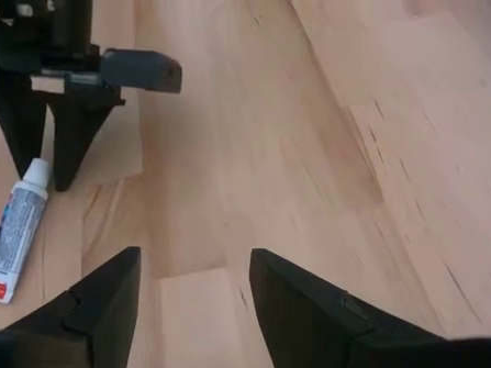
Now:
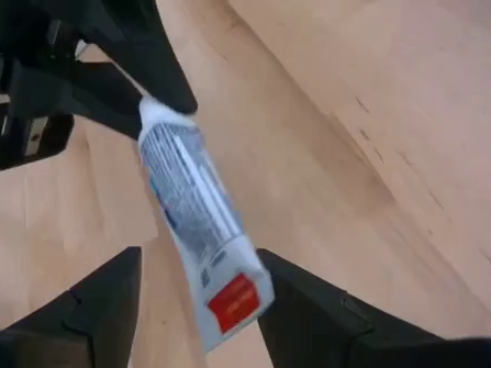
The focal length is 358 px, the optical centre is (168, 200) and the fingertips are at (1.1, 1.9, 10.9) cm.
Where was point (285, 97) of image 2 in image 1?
[306, 78]
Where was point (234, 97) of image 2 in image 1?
[255, 62]
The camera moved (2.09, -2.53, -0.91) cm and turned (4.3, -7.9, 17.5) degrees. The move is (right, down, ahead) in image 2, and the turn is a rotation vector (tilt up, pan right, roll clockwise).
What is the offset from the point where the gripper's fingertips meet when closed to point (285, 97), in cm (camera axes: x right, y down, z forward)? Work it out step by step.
In image 1: (306, 78)
Lens distortion: small
Corrected for the turn = (306, 78) rotated by (-4.3, 7.9, -17.5) degrees = (319, 57)
Disparity in y = 57 - 97 = -40 px
Pixels from centre = 57 - 200 = -143 px
Depth = (focal length * move down - pixels from centre * move ahead) / disparity = (358 * (-2.53) - (-143) * (-0.91)) / (-40) = (-905.74 - 130.13) / (-40) = -1035.87 / (-40) = 25.9 cm
Right of the camera = (x - centre x) * depth / focal length = (285 - 168) * 25.9 / 358 = 8.5 cm
Down from the camera = (y - centre y) * depth / focal length = (97 - 200) * 25.9 / 358 = -7.5 cm
Offset = (right, down, depth) - fingertips = (8.5, -7.5, 25.9) - (1.1, 1.9, 10.9) = (7.4, -9.4, 15.0) cm
If I closed now, would that point be between the fingertips? no
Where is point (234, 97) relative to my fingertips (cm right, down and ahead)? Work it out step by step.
In image 1: (255, 62)
Lens distortion: small
Corrected for the turn = (255, 62) rotated by (-4.3, 7.9, -17.5) degrees = (263, 60)
Disparity in y = 60 - 97 = -37 px
Pixels from centre = 60 - 200 = -140 px
Depth = (focal length * move down - pixels from centre * move ahead) / disparity = (358 * (-2.53) - (-140) * (-0.91)) / (-37) = (-905.74 - 127.4) / (-37) = -1033.14 / (-37) = 27.9 cm
Right of the camera = (x - centre x) * depth / focal length = (234 - 168) * 27.9 / 358 = 5.1 cm
Down from the camera = (y - centre y) * depth / focal length = (97 - 200) * 27.9 / 358 = -8.0 cm
Offset = (right, down, depth) - fingertips = (5.1, -8.0, 27.9) - (1.1, 1.9, 10.9) = (4.0, -9.9, 17.0) cm
If I closed now, would that point be between the fingertips? no
